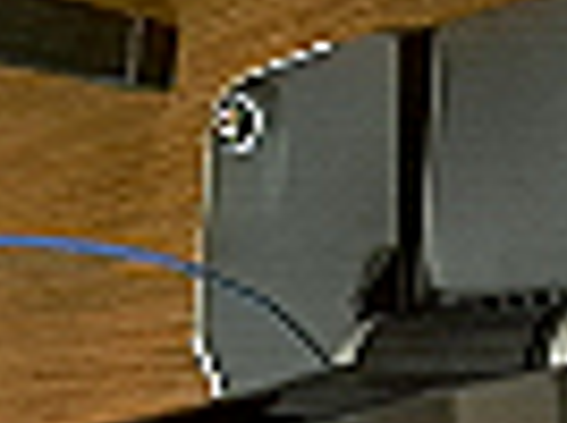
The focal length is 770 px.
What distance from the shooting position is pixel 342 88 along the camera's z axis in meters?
0.651

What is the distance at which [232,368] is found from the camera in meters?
0.702

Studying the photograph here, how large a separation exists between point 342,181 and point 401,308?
0.121 meters

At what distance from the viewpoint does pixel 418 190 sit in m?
0.608

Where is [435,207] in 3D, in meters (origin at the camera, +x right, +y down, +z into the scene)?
(0.122, -0.003, 0.604)

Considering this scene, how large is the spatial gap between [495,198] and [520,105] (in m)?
0.076

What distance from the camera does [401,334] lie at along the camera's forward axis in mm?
467

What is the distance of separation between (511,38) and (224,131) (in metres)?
0.281

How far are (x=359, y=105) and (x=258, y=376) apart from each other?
0.802ft

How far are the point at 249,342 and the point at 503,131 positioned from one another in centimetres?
28.7

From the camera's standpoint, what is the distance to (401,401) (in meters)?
0.319

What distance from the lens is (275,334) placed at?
0.667 metres

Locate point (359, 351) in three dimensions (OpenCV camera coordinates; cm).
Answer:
(4.8, 8.6, 48.0)

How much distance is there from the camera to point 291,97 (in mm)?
692

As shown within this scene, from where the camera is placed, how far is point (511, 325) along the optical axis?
1.363 feet

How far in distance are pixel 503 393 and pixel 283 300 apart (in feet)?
1.087

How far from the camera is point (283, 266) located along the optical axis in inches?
26.40

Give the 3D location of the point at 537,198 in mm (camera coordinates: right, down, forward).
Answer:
(186, -9, 541)
